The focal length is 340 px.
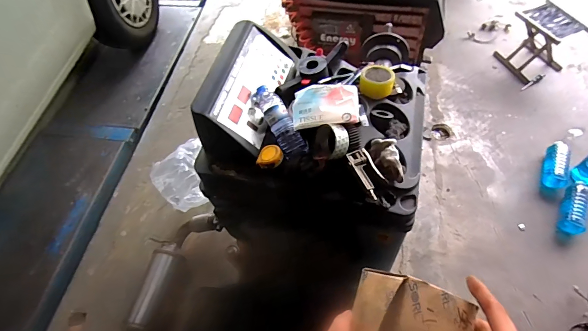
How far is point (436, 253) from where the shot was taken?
1385mm

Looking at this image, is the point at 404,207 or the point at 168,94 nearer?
the point at 404,207

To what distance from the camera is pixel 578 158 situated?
160.9 cm

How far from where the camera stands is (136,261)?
1491 millimetres

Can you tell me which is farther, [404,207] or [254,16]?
[254,16]

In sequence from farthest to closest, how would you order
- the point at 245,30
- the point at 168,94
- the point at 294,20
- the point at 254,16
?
the point at 254,16, the point at 168,94, the point at 294,20, the point at 245,30

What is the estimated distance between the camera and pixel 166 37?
251.7cm

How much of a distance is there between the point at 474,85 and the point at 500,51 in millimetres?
322

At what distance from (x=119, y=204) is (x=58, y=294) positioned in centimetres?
43.6

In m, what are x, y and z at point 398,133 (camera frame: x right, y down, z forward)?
(0.263, -0.082, 0.839)

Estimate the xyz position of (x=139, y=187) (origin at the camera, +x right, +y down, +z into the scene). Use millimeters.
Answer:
(-761, 107, 1704)

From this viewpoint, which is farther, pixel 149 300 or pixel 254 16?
pixel 254 16

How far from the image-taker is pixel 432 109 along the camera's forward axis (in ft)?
5.927

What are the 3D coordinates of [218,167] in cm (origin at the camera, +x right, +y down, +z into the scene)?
(-19.0, 0.5, 86.0)

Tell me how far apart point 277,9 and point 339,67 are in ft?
5.804

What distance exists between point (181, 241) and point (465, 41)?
204.9cm

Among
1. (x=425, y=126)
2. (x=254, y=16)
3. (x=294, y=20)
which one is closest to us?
(x=425, y=126)

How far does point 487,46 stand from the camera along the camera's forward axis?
81.18 inches

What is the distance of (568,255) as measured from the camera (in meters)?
1.367

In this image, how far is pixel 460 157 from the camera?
5.251ft

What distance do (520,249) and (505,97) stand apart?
891 millimetres

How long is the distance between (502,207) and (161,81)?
2.062m

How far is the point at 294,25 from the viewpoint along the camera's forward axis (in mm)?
1933
